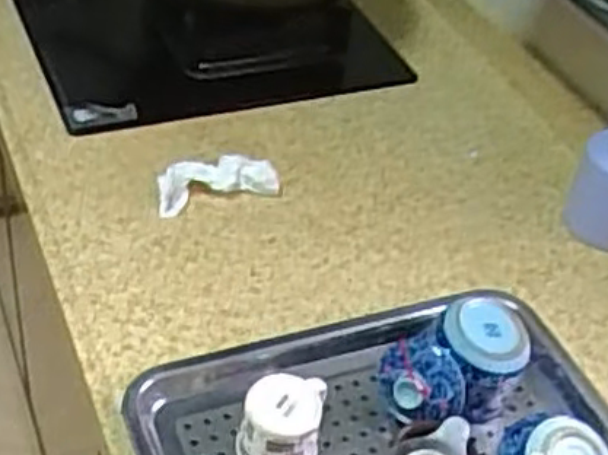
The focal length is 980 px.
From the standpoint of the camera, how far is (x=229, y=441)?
731 mm

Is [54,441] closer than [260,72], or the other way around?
[260,72]

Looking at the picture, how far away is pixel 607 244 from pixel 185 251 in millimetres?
415

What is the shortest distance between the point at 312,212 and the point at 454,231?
0.457 ft

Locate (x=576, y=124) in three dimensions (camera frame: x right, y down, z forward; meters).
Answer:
(0.292, -0.110, 1.060)

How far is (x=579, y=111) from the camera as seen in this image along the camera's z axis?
1.056 meters

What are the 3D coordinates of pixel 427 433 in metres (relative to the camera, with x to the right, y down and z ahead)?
(0.089, 0.147, 0.706)

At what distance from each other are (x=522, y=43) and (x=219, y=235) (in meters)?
0.437

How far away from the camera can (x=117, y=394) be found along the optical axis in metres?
0.771

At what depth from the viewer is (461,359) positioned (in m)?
0.729

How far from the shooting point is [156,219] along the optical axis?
3.090ft

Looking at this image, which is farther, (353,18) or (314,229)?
(353,18)

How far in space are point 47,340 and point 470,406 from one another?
1.233 meters

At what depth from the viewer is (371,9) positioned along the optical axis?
47.64 inches

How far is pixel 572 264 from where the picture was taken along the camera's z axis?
0.951 m

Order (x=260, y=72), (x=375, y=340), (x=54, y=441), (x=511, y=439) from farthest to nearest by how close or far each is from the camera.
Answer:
(x=54, y=441) → (x=260, y=72) → (x=375, y=340) → (x=511, y=439)

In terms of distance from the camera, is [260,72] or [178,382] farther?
[260,72]

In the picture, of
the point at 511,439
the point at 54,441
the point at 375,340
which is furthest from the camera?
the point at 54,441

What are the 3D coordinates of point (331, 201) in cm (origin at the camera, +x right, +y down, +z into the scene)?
(2.7, -2.5, 97.9)

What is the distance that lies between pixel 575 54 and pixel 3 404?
1171 mm

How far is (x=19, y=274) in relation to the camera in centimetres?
188.1

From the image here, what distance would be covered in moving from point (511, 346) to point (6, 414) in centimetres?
121.2
